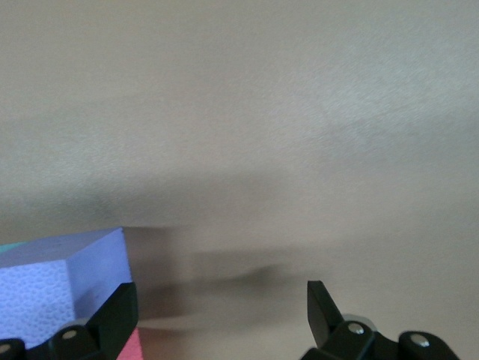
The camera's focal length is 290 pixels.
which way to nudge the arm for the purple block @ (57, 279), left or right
It's left for the purple block @ (57, 279).
